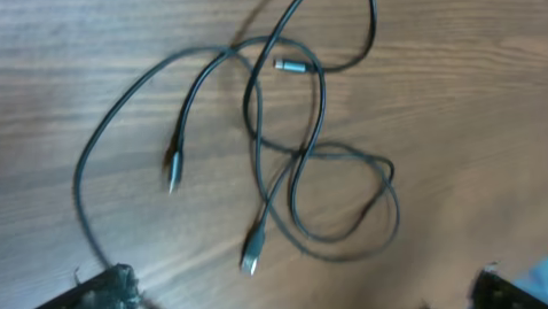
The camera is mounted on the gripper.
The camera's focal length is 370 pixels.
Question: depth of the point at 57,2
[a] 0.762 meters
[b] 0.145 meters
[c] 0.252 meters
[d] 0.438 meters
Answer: c

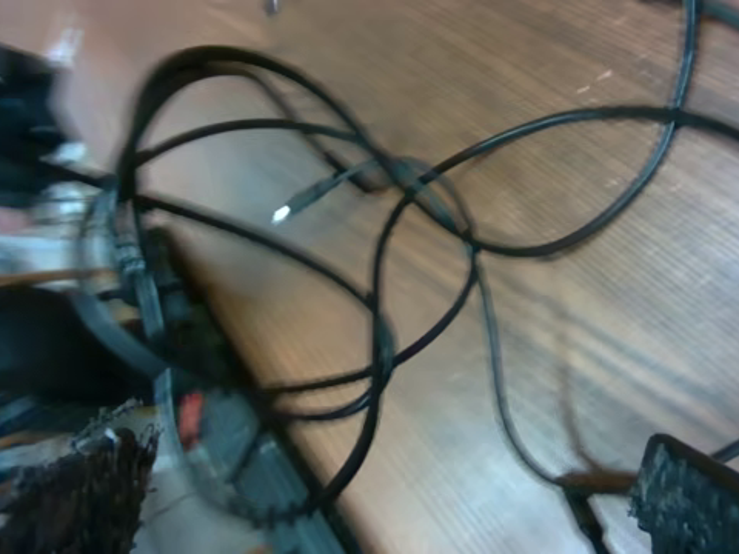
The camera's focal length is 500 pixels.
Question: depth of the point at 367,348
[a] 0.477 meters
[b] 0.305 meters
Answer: b

